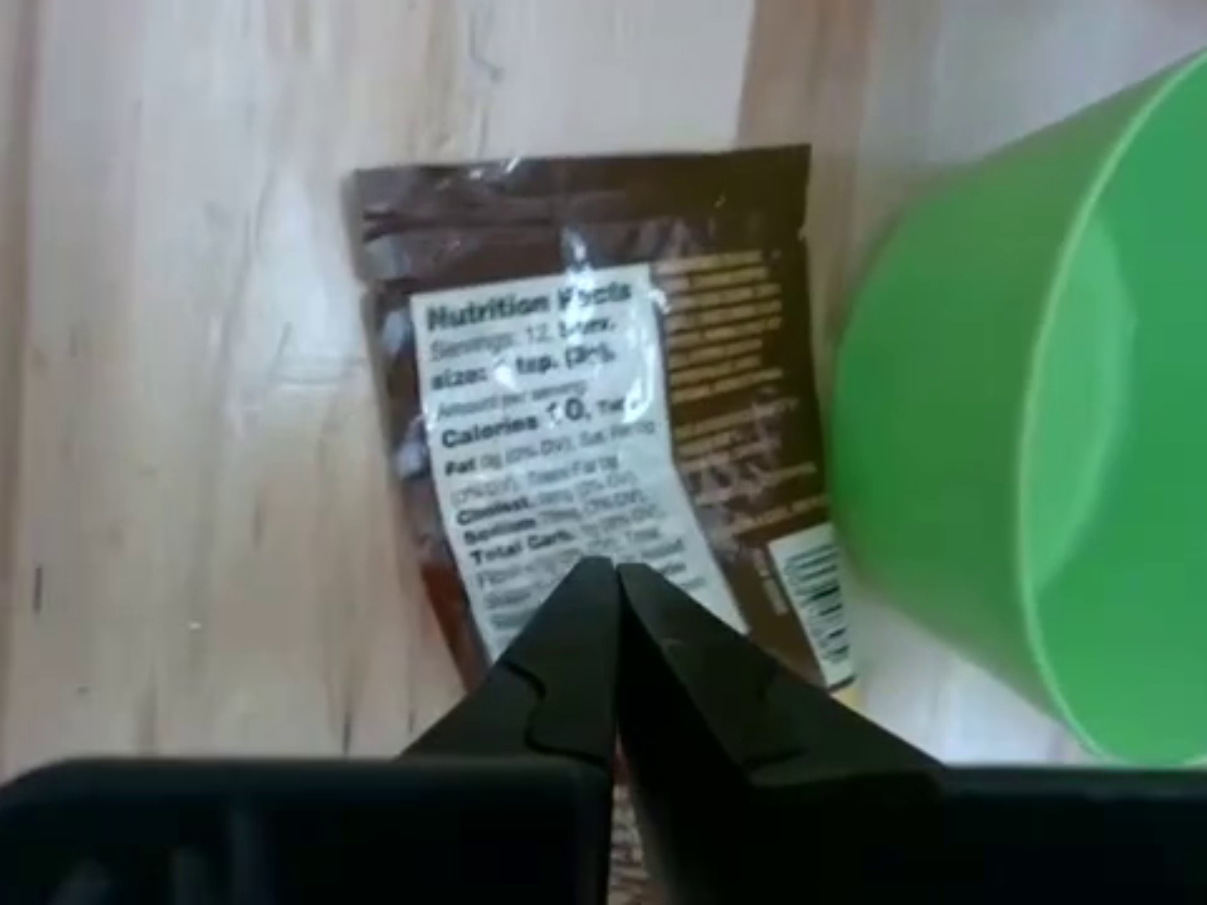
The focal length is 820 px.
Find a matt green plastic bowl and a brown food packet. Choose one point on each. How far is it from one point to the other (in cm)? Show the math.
Matt green plastic bowl: at (1090, 405), depth ≈ 18.3 cm
Brown food packet: at (587, 280), depth ≈ 12.4 cm
Offset in the image plane ≈ 11.8 cm
Depth offset = 18.3 - 12.4 = 5.9 cm
Distance = √(offset in the image plane² + depth offset²) = √(11.8² + 5.9²) = 13.2 cm
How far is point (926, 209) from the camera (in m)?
0.142
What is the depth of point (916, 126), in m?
0.152
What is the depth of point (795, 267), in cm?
14.2
